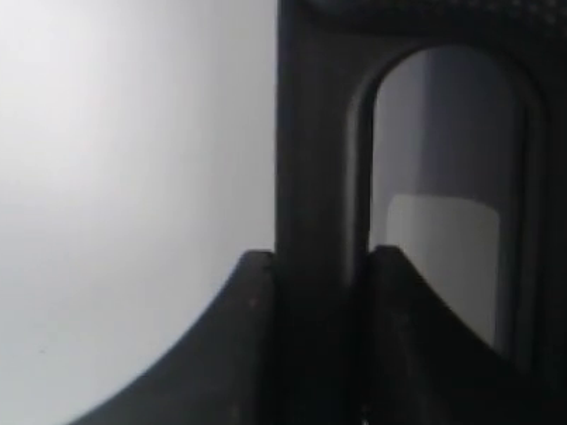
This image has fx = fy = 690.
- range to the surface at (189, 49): 0.155 m
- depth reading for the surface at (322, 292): 0.105 m
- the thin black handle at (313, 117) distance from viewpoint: 0.100 m
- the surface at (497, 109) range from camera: 0.142 m
